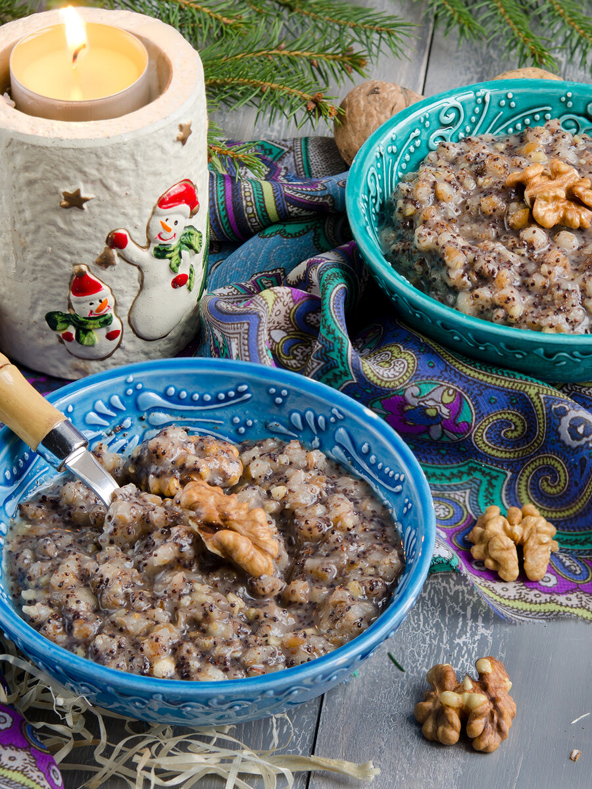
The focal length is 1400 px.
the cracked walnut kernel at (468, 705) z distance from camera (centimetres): 39.2
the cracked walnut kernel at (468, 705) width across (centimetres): 2.8
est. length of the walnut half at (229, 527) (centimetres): 3.2
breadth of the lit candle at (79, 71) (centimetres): 4.3
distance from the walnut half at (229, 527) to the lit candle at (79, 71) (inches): 6.3
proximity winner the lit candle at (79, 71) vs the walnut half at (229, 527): walnut half
